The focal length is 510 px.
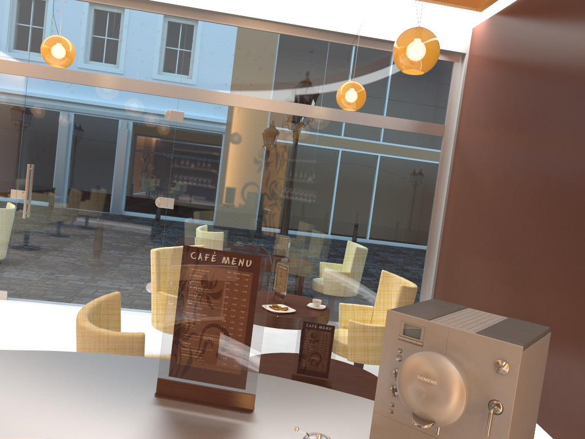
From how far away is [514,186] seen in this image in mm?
4700

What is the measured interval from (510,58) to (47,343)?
5.18 meters

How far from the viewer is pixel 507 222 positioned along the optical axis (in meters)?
4.74

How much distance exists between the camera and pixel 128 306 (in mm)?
5888

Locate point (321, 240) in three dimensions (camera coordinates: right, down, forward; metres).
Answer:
(0.35, 0.26, 6.09)

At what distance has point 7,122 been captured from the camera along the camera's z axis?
5.57m

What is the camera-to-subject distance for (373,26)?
587 centimetres

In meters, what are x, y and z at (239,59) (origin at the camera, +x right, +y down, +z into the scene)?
(-0.61, -1.83, 5.81)

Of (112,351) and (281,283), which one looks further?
(281,283)

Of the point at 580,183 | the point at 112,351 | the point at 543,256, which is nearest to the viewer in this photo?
the point at 112,351

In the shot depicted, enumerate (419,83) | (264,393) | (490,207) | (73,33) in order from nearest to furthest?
(264,393) → (490,207) → (73,33) → (419,83)

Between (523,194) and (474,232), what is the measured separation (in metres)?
0.93

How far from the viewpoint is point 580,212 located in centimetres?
368

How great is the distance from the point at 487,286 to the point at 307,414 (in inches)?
163

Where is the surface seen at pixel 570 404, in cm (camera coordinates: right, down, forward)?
(192, 128, 351)

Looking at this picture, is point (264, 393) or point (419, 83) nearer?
point (264, 393)

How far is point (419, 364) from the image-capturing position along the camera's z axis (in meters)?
0.95

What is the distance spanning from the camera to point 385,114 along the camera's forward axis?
606 cm

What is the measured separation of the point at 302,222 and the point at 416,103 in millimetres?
1981

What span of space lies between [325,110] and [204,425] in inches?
202

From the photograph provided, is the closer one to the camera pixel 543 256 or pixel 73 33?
pixel 543 256

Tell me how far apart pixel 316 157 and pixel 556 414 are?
3567 mm

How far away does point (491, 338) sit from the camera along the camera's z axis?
0.94m
